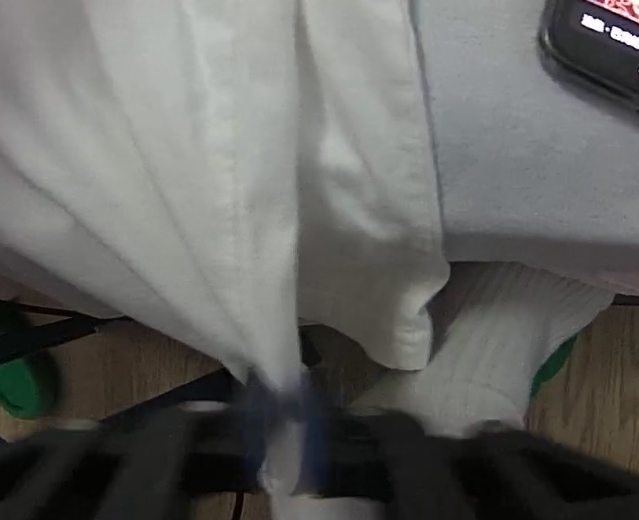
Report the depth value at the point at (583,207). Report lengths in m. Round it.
Approx. 0.14 metres
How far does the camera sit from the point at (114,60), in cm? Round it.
Approx. 15 centimetres
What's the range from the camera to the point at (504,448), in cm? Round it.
Approx. 8 centimetres
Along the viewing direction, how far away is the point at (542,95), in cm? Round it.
Approx. 13 centimetres
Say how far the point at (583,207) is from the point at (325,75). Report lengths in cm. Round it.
Approx. 7 centimetres
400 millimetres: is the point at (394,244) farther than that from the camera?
No
